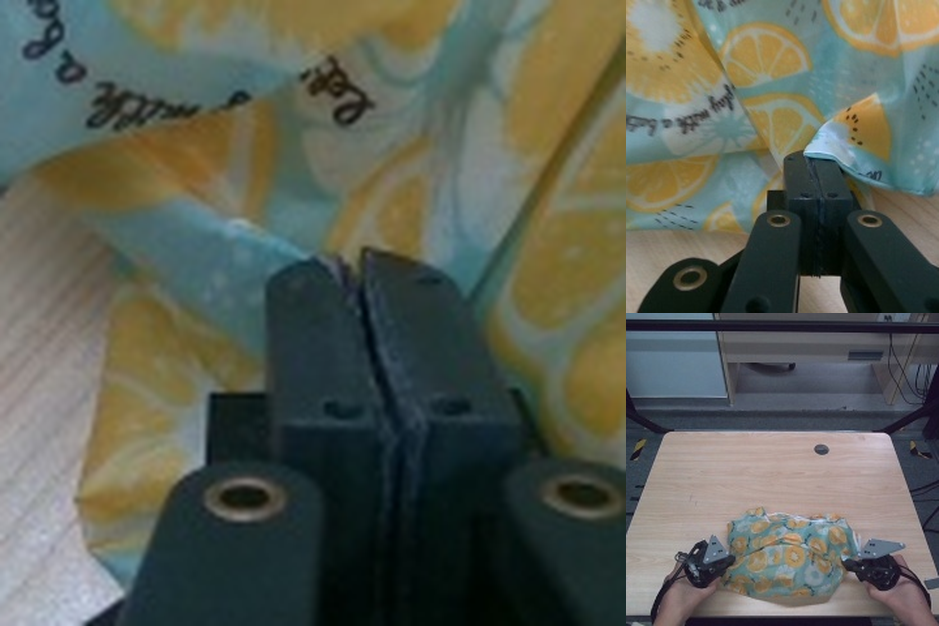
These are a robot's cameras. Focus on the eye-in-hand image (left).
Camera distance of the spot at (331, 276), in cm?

It's about 10.9 cm away.

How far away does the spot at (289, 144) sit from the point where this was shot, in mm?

Around 116 mm.

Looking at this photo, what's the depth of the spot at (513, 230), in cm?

About 10.5 cm from the camera.

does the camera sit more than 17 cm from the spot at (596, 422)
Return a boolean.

false

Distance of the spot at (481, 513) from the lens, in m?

Depth: 0.081 m.

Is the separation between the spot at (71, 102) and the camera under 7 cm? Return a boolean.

false

